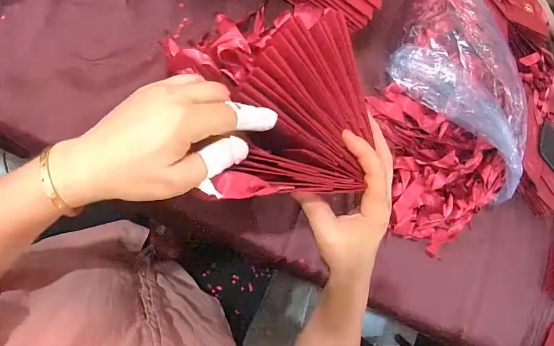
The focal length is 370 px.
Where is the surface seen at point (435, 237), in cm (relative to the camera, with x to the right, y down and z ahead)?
(26.1, 9.6, 54.4)

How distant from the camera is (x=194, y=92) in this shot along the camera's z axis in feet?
0.78

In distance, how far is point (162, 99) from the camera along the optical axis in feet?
0.73

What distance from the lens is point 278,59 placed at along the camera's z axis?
0.29 metres

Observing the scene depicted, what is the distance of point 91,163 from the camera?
0.708ft

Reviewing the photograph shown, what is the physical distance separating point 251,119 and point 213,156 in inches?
1.54

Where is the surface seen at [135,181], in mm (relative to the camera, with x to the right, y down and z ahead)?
(-91, 6, 224)

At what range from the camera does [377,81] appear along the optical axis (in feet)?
1.74

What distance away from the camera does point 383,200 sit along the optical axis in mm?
312

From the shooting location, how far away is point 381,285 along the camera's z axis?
1.694ft

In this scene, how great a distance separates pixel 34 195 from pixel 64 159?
0.110 feet

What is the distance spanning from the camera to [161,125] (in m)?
0.22

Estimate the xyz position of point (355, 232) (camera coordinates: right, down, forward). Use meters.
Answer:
(0.071, 0.051, 0.316)

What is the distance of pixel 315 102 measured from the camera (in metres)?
0.30
